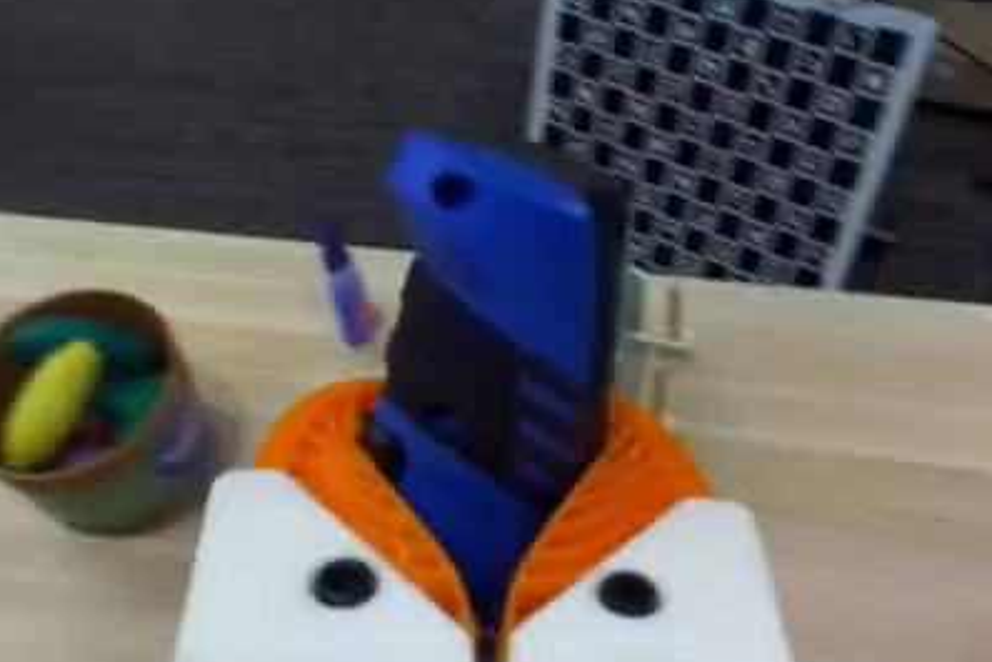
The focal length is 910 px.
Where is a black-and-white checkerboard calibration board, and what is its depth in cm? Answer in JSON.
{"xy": [733, 96], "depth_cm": 156.5}
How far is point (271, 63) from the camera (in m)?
2.417
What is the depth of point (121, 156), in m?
2.244
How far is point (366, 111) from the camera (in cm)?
227.3
